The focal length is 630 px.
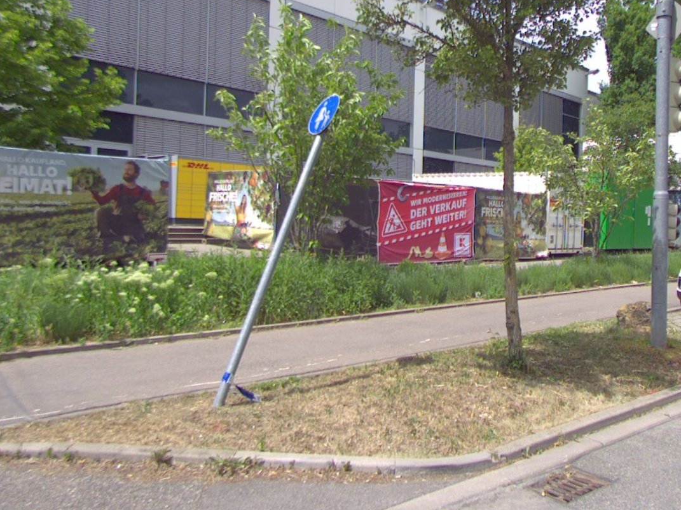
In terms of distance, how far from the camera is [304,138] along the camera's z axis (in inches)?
355

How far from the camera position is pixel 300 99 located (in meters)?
10.2

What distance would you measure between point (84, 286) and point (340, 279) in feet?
10.5

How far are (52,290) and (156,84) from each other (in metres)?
15.2

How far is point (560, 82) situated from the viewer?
229 inches

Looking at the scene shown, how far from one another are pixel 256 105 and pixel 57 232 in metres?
4.31

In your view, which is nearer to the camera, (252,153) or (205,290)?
(205,290)

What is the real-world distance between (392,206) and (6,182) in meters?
8.23

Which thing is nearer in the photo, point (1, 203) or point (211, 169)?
point (1, 203)

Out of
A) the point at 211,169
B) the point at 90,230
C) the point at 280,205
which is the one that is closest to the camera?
the point at 280,205

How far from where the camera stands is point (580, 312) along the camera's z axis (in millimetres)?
9172

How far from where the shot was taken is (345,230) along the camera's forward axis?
1482 cm

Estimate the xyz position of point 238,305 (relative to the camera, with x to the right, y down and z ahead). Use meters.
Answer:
(-1.25, 0.60, 8.06)

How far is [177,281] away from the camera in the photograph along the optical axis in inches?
311

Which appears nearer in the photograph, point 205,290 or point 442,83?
point 442,83

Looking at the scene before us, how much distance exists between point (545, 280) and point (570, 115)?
29.8 metres

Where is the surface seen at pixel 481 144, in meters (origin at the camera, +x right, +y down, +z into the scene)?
(7.37, -5.58, 32.30)

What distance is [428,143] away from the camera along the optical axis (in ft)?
96.7

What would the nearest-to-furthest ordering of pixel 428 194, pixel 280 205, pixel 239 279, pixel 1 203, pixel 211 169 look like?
pixel 239 279, pixel 280 205, pixel 1 203, pixel 428 194, pixel 211 169

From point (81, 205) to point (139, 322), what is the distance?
531 cm

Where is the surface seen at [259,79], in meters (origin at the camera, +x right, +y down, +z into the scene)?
(-1.18, -2.50, 9.39)

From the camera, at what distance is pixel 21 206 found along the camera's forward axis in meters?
11.0

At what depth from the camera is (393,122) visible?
27709 millimetres
